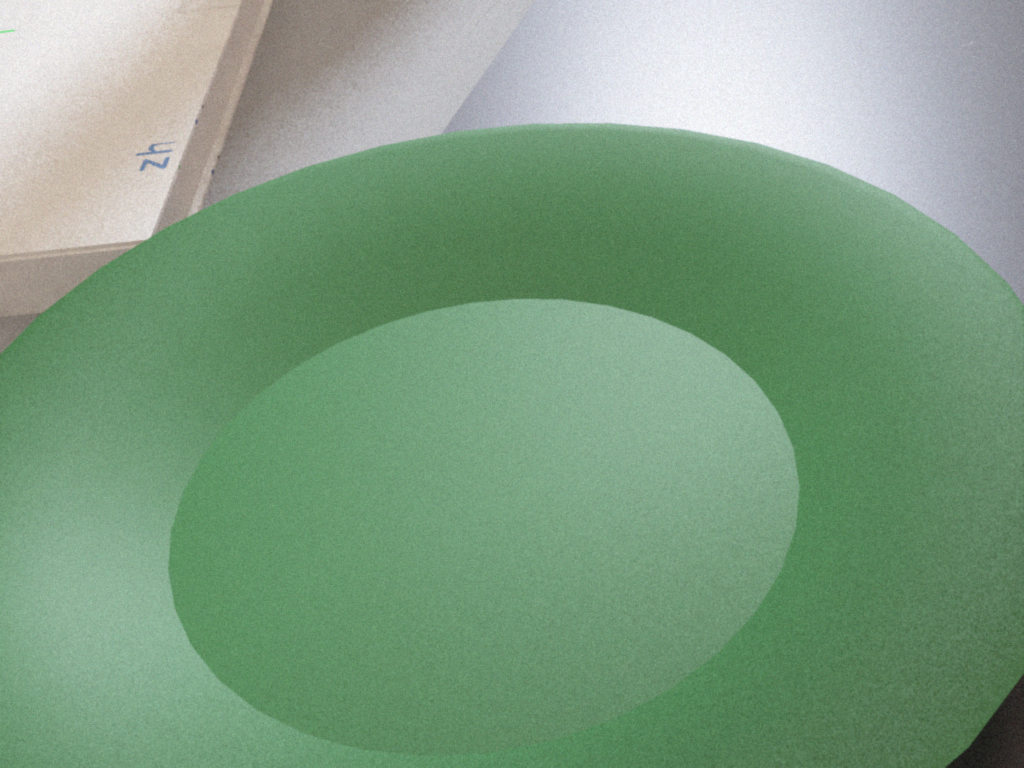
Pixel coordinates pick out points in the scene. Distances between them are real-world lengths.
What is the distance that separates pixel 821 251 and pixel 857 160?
0.054m

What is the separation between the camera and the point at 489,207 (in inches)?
10.84

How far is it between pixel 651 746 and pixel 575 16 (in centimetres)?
22.9

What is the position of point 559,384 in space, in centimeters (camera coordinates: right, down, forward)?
(0.8, 0.0, 24.4)

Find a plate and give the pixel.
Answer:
[519, 471]

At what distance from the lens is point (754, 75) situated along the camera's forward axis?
1.068ft

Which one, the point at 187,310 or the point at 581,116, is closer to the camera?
the point at 187,310

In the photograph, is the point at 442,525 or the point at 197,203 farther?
the point at 197,203

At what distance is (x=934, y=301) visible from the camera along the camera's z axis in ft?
0.750

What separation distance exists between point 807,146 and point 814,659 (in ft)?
0.477

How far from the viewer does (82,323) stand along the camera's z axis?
0.840 feet

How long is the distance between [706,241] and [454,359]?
0.168 feet

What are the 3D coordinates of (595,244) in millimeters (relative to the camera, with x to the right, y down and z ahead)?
(16, -26, 266)

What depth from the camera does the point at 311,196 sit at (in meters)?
0.279

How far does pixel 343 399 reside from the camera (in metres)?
0.250

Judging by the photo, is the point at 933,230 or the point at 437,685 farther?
the point at 933,230

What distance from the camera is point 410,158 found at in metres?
0.283

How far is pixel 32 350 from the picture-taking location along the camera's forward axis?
250 mm
